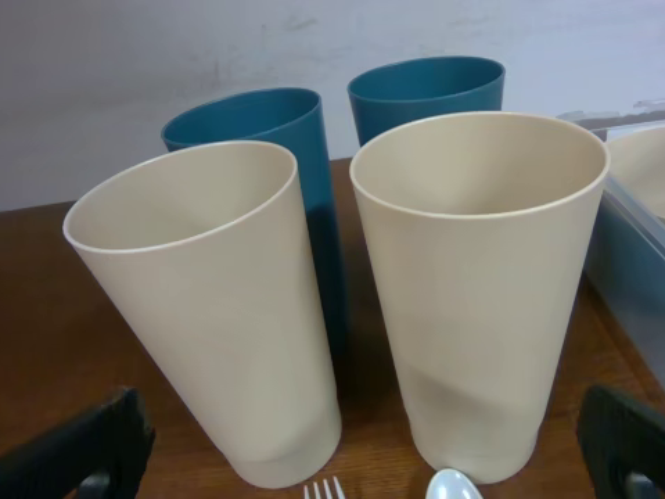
lens-to-point at (38,101) distance (centimetres): 56.5
distance camera to the point at (518,456) (centimetres): 21.4
distance the point at (304,189) to the point at (495,293) (centimetres): 12.7
